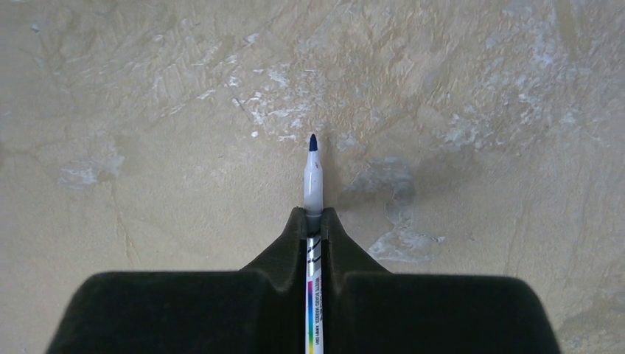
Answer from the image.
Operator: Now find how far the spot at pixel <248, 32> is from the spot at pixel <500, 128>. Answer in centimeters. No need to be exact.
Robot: 11 centimeters
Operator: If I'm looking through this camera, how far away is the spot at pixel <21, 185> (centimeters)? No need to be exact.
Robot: 18 centimeters
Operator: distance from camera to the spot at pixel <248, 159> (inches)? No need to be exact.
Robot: 6 inches
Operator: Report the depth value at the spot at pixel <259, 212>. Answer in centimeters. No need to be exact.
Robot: 16 centimeters
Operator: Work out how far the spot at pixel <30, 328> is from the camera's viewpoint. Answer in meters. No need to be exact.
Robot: 0.22 meters
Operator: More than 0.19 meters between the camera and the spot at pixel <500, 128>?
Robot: no
